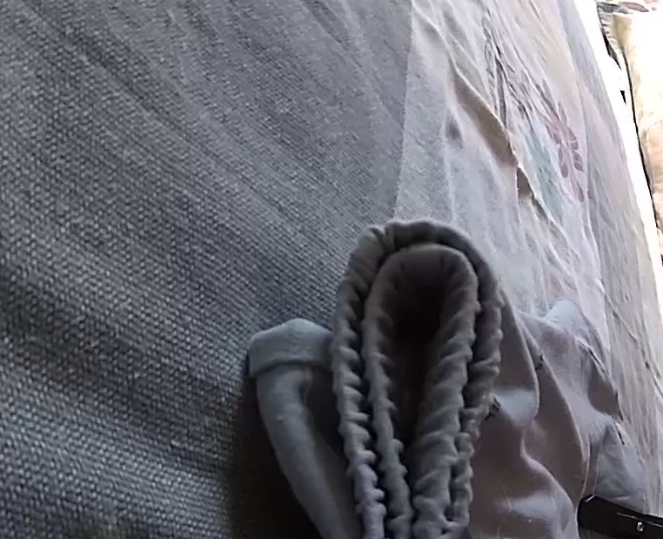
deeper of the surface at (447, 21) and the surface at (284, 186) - the surface at (447, 21)
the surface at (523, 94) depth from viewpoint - 43.0cm
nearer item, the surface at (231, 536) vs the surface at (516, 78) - the surface at (231, 536)
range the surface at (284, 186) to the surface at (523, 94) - 32.4cm
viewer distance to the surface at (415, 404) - 12.2cm
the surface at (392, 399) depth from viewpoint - 11.9cm
